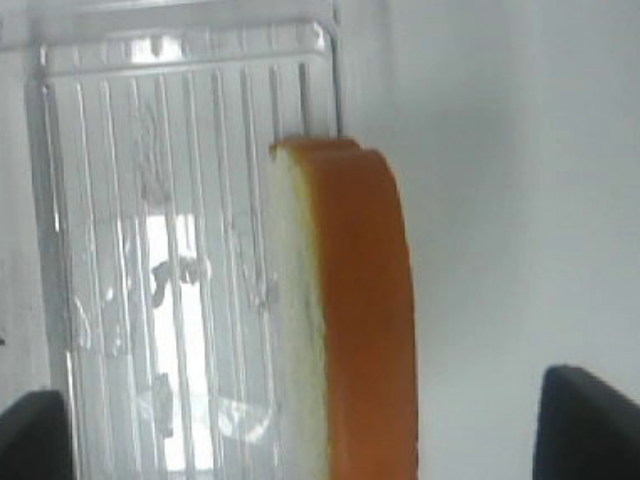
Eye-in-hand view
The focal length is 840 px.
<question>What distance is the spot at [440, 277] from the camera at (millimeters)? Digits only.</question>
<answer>313</answer>
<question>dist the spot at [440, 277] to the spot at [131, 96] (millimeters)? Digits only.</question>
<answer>135</answer>
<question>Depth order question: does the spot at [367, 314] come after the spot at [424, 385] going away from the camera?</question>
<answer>No</answer>
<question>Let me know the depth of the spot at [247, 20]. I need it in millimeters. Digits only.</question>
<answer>311</answer>
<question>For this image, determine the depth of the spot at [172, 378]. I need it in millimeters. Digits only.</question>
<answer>326</answer>
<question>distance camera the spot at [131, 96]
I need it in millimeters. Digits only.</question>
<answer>317</answer>
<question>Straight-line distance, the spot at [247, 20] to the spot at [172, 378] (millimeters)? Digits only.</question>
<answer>140</answer>
